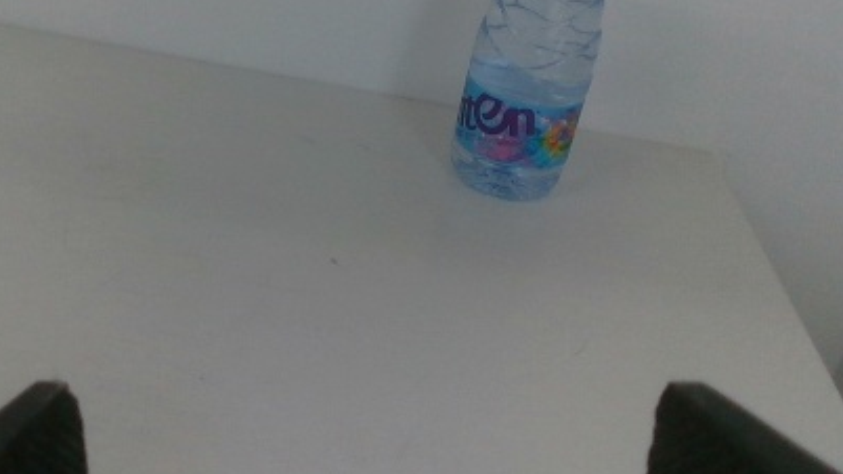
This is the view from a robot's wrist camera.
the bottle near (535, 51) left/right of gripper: right
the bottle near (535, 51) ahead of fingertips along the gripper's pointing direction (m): 0.393
